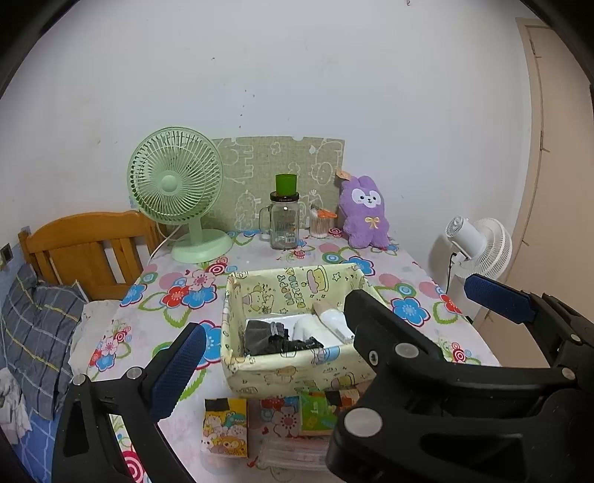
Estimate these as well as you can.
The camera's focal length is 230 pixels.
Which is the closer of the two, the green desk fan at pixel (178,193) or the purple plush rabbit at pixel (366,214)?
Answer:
The green desk fan.
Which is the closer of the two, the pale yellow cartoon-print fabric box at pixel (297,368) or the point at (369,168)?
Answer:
The pale yellow cartoon-print fabric box at pixel (297,368).
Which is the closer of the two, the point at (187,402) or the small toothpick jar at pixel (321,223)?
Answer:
The point at (187,402).
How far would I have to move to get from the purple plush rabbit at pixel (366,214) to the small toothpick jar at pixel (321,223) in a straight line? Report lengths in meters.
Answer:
0.127 meters.
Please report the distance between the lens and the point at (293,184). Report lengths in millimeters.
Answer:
528 millimeters.
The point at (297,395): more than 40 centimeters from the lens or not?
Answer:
No.
